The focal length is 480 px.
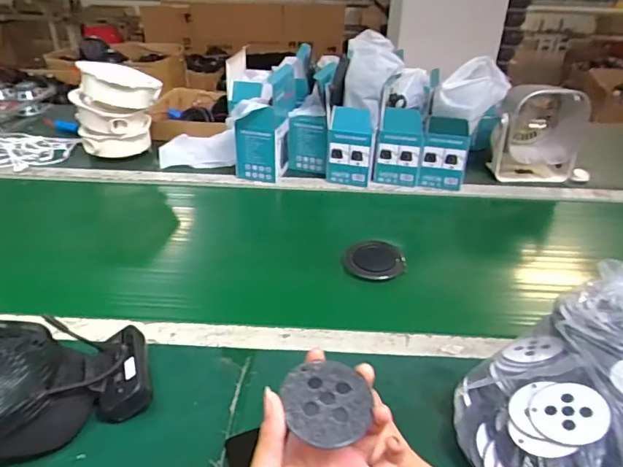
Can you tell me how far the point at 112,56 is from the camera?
2067 millimetres

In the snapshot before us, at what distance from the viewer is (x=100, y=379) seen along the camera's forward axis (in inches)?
19.48

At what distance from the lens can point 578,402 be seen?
1.404 feet

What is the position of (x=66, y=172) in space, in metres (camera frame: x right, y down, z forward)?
(-0.499, -0.124, 0.984)

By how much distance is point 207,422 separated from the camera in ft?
1.60

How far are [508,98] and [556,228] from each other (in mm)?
534

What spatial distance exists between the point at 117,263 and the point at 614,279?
3.513 feet

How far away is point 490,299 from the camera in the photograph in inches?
34.48

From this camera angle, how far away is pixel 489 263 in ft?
2.91

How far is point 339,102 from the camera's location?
0.92m

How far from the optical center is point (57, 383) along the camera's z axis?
0.47 m

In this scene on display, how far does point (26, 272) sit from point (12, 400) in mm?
861

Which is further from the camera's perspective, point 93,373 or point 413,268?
point 413,268

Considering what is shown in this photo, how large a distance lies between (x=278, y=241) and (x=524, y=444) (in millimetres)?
738

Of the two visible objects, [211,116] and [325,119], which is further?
[211,116]

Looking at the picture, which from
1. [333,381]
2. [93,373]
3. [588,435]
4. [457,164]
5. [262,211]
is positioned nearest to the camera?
[333,381]

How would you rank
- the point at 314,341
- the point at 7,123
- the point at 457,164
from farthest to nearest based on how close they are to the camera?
1. the point at 7,123
2. the point at 457,164
3. the point at 314,341

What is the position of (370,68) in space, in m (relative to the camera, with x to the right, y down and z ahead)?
(0.109, -0.303, 0.886)

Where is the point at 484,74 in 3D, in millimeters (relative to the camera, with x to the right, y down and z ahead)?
(337, -309, 941)

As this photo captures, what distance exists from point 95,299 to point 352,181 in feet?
2.44

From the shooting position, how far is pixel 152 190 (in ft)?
3.66

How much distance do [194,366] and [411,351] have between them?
259 millimetres

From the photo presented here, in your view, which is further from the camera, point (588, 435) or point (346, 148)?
point (346, 148)
